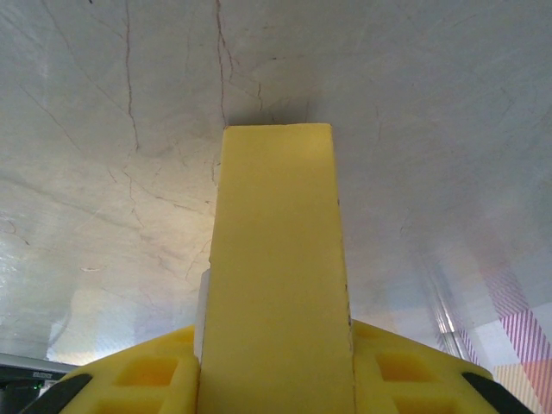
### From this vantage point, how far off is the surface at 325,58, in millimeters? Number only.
83

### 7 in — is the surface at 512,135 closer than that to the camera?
yes

